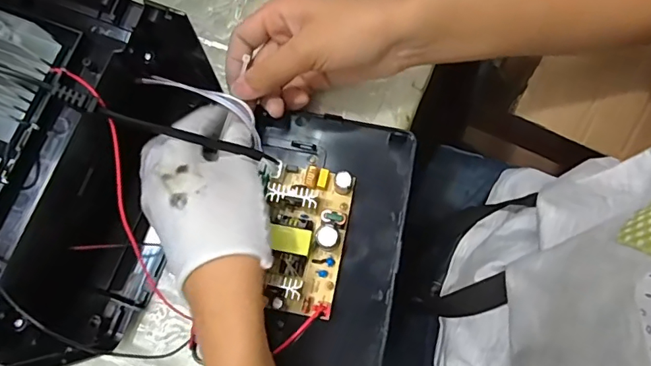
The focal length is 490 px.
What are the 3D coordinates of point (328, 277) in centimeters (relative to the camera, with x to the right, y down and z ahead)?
(0.2, 6.5, 33.6)

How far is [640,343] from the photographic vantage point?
0.820 ft

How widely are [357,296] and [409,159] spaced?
10.7cm

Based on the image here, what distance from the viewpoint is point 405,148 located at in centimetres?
36.2

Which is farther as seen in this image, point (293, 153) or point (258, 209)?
point (293, 153)

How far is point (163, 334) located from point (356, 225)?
6.19 inches

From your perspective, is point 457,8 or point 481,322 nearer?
point 457,8

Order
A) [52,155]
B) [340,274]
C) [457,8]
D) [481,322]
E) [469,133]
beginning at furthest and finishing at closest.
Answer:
[469,133] > [481,322] > [340,274] > [457,8] > [52,155]

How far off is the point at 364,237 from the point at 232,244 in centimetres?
11.8

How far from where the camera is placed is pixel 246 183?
291 millimetres

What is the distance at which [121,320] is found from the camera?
33.7 centimetres

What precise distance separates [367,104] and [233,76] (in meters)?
0.109

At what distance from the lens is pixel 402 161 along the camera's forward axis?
0.362 meters

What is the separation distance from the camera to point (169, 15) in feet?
0.835

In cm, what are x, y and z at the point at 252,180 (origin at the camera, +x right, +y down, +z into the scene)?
(-4.4, -0.2, 29.5)

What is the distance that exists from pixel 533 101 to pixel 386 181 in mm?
200

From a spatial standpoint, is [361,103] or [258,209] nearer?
[258,209]

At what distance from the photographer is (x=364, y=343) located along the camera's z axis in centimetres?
33.8

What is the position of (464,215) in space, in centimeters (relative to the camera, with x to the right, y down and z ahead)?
(15.1, 3.6, 53.0)

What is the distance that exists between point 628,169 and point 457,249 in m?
0.203

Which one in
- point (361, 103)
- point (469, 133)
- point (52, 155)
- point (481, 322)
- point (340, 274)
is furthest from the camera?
point (469, 133)

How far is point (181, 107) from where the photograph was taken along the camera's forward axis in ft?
1.166

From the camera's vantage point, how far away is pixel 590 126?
0.453 m
